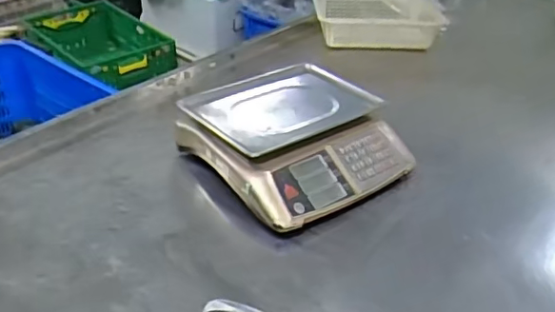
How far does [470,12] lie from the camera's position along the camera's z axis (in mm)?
2018

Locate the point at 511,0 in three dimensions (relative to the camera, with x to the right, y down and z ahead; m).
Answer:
(0.784, -0.521, 1.921)

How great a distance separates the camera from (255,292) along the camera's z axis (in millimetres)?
838

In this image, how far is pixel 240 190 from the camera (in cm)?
95.2

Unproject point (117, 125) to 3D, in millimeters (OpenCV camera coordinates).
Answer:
(-328, -63, 1187)

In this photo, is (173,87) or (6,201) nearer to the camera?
(6,201)

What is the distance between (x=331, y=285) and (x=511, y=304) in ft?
0.840

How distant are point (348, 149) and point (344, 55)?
0.597 meters

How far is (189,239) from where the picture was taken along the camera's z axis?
920mm

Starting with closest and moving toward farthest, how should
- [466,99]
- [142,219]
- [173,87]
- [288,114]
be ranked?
[142,219]
[288,114]
[173,87]
[466,99]

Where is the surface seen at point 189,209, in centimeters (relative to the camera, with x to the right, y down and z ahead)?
(-15.1, 9.3, 99.0)

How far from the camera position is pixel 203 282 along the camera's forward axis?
2.774 feet

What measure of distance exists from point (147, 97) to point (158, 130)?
0.367ft

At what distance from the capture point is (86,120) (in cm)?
118.4

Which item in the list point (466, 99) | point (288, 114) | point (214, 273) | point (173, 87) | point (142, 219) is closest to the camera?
point (214, 273)

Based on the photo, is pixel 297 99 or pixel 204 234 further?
pixel 297 99

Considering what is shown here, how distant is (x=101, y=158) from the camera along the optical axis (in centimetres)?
110.8

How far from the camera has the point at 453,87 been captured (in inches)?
61.04

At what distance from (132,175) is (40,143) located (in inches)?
8.25

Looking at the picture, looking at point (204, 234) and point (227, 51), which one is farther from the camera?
point (227, 51)

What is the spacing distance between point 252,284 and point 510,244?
420mm

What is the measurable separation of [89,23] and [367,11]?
136.5 centimetres

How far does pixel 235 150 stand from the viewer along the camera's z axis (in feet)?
3.148
